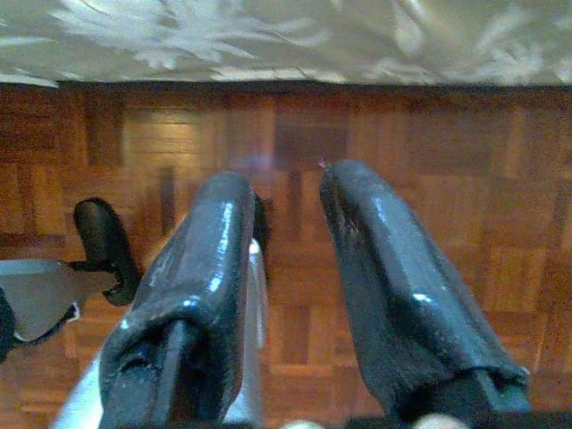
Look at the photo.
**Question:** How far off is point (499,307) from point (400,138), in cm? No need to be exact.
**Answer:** 40 centimetres.

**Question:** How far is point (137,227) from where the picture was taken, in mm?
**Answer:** 703 millimetres.

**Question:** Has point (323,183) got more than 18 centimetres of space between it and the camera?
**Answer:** No.

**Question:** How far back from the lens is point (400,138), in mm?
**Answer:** 639 millimetres.

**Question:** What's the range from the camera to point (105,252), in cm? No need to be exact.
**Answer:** 66 centimetres.

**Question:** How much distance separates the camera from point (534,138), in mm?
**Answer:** 627 millimetres.

